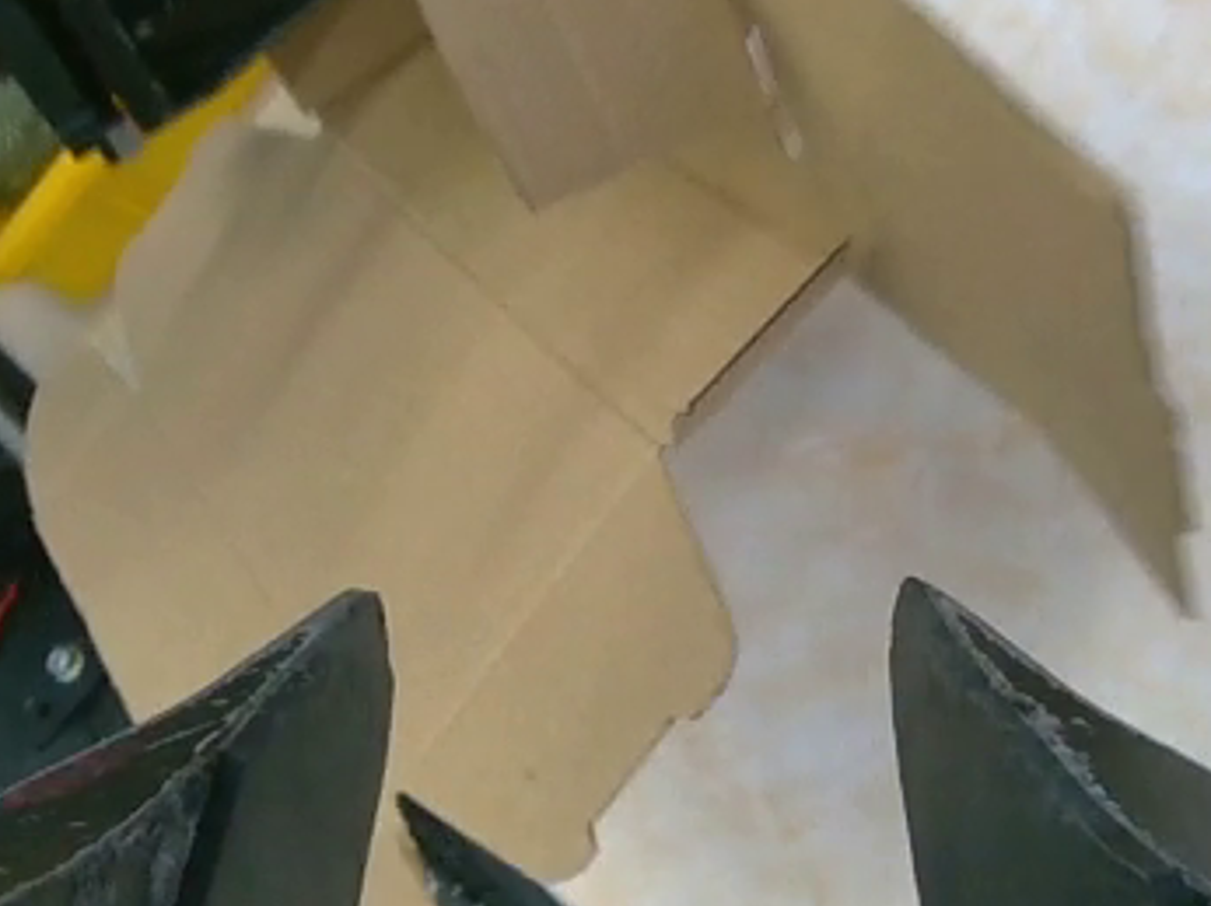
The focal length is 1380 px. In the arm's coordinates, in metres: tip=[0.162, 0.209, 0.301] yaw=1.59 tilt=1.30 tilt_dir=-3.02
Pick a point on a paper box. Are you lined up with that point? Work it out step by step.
Paper box: at (400, 362)
Going straight down, the gripper lands at: (990, 869)
Gap right in the image ≈ -0.107 m
Gap up in the image ≈ 0.104 m
Image right, in the arm's axes = (cos(yaw), sin(yaw)) = (cos(1.59), sin(1.59)) = (-0.019, 1.000)
Image up, in the arm's axes = (-sin(yaw), cos(yaw)) = (-1.000, -0.019)
Move = gap right * image right + gap up * image up = -0.107 * (-0.019, 1.000) + 0.104 * (-1.000, -0.019) = (-0.102, -0.109) m
Goal = tip + move = (0.162, 0.209) + (-0.102, -0.109) = (0.060, 0.100) m
Distance to move = sqrt((-0.102)^2 + (-0.109)^2) = 0.149 m
Lined up (within 0.02 m)? 0.149 >= 0.02, so no
